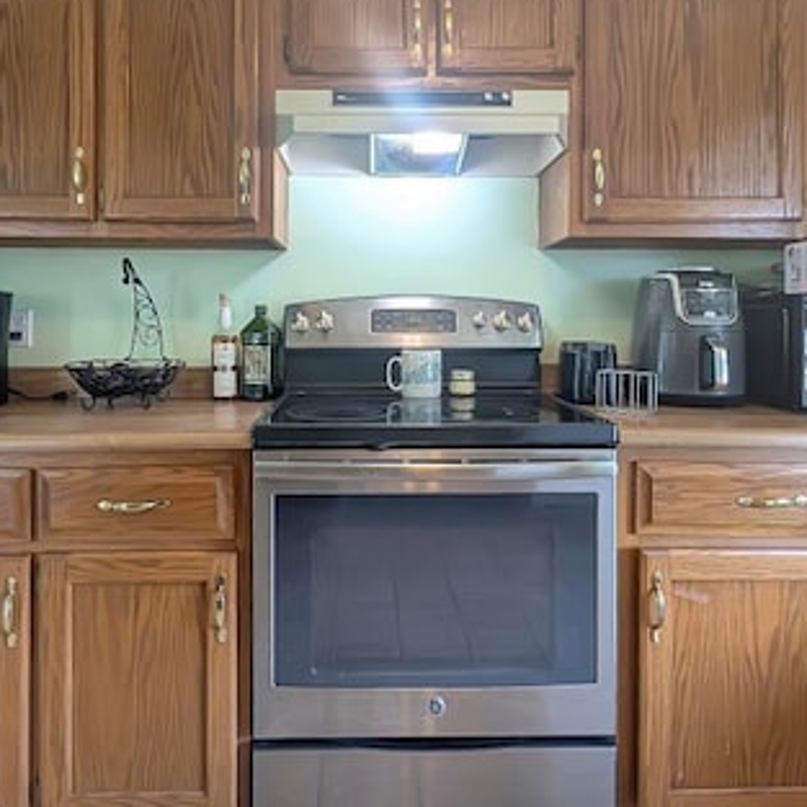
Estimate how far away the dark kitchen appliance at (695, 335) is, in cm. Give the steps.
Edge pixels: (688, 267), (688, 404)
True size ≈ 33.3 cm
Apparent size = 404 - 267 = 137 px
Focal length ≈ 970 px
Distance from the camera = focal length · true size / apparent size = 970 · 33.3 / 137 = 235.8 cm
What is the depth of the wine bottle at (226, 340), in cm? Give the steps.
Edge pixels: (225, 294), (224, 400)
True size ≈ 27.4 cm
Apparent size = √((225 - 224)² + (400 - 294)²) = 106 px
Distance from the camera = focal length · true size / apparent size = 970 · 27.4 / 106 = 250.7 cm
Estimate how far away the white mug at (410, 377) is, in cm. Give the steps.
Edge pixels: (384, 374), (442, 374)
True size ≈ 14.8 cm
Apparent size = 442 - 384 = 58 px
Distance from the camera = focal length · true size / apparent size = 970 · 14.8 / 58 = 247.5 cm
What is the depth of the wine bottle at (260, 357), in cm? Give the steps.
Edge pixels: (260, 304), (260, 400)
True size ≈ 24.9 cm
Apparent size = 400 - 304 = 96 px
Distance from the camera = focal length · true size / apparent size = 970 · 24.9 / 96 = 251.6 cm
